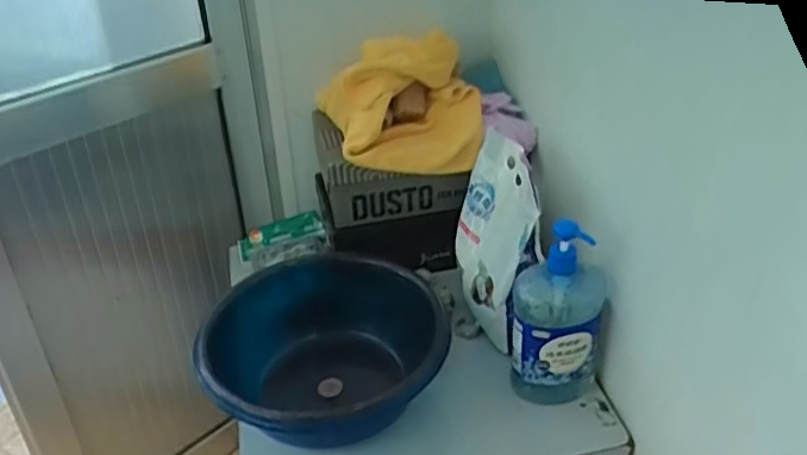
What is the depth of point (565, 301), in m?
0.926
